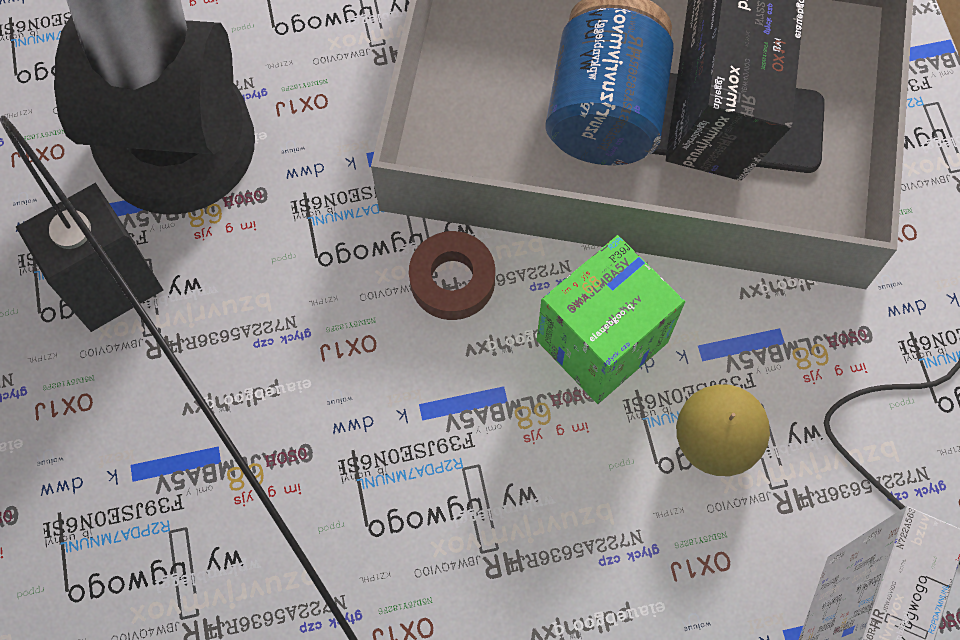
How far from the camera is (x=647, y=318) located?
83.5 centimetres

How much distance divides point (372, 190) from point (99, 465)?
293 mm

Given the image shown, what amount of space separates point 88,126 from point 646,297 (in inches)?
16.16

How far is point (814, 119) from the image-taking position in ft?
3.197

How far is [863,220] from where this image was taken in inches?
37.50

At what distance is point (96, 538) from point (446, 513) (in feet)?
0.818

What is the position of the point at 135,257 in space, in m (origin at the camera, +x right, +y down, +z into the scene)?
(-0.245, -0.044, 0.871)

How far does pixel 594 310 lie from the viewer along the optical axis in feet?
2.745

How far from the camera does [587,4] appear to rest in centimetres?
93.4

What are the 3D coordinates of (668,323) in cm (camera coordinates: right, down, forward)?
(13.2, 0.2, 85.7)

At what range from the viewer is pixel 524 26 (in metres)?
1.015

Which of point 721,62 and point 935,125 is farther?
point 935,125

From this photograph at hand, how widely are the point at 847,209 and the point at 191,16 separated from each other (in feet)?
1.831

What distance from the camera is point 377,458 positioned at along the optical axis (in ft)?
2.921

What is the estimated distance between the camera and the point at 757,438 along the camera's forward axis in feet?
2.758

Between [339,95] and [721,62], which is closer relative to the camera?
[721,62]
